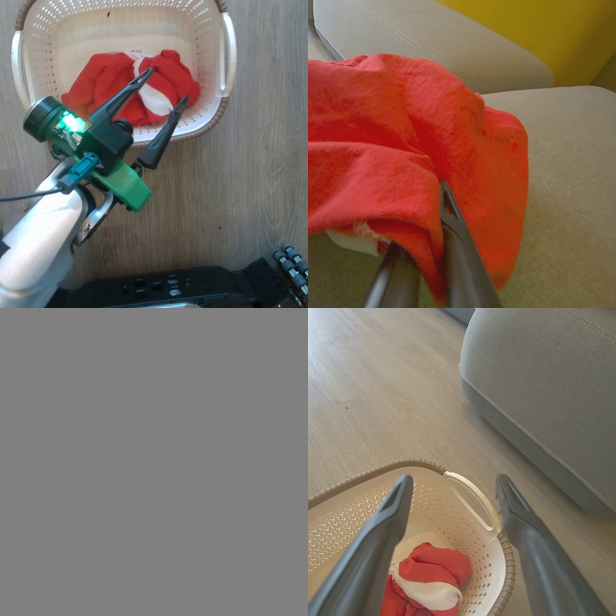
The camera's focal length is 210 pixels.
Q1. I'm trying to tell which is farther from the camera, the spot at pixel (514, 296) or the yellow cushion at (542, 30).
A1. the yellow cushion at (542, 30)

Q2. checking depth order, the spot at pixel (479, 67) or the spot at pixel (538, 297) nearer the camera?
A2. the spot at pixel (538, 297)

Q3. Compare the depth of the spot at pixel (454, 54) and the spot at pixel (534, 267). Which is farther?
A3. the spot at pixel (454, 54)

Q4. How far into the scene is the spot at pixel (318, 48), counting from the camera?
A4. 41.3 inches

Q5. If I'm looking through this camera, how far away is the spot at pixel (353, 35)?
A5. 28.6 inches

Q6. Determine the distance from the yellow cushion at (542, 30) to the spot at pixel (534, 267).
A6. 37.3 inches

